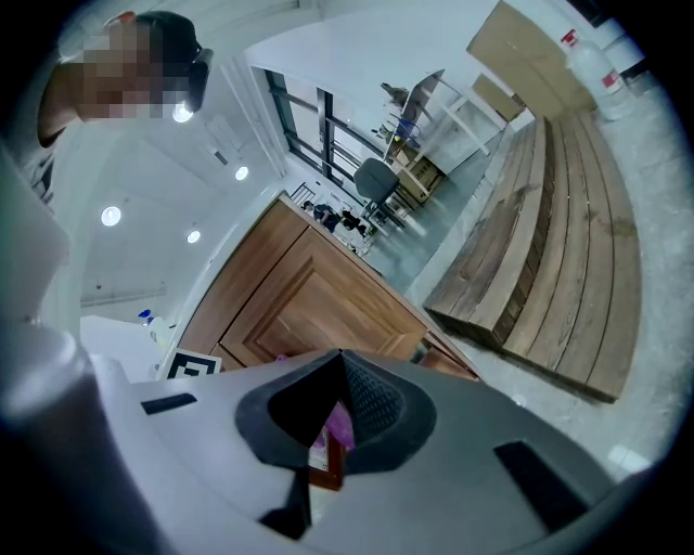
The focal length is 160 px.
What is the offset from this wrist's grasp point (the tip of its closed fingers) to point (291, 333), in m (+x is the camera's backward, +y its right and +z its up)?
(-0.158, -0.083, -0.052)

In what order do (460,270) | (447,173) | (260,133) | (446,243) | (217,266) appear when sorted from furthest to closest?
(260,133), (447,173), (446,243), (460,270), (217,266)

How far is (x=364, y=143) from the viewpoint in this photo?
109.07 inches

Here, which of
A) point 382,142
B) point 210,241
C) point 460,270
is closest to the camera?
point 460,270

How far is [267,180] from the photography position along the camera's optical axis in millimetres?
5477

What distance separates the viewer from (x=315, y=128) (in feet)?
10.85

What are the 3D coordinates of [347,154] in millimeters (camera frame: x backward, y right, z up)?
(-3494, 97, 2876)

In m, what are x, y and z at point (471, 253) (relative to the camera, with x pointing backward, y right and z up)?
(-0.588, 0.540, 0.081)

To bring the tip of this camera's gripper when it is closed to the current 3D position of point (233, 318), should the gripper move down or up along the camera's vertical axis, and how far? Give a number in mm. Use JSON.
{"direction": "down", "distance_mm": 28}

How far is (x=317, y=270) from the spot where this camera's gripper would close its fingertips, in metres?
0.17

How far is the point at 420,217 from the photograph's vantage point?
1477mm

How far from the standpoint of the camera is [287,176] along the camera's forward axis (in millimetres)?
5286

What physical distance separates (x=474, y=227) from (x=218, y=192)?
6.35 meters

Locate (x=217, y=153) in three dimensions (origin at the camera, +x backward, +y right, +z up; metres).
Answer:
(-3.167, -3.405, 3.211)

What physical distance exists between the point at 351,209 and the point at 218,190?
445.3 cm

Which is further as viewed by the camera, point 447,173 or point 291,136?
point 291,136

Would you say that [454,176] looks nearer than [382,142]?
Yes

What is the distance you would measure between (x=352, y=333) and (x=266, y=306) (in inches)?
6.03

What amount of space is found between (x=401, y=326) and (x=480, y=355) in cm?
47.2

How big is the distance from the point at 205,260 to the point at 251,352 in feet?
22.39

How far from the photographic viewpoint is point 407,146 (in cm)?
175.3

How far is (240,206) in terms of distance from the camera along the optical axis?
5279 mm

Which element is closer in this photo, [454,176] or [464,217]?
[464,217]

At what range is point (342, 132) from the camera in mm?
2957

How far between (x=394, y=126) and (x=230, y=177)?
546.3cm

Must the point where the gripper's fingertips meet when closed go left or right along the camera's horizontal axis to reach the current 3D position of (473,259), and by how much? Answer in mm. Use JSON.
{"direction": "right", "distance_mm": 522}

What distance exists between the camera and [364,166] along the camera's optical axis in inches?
60.44
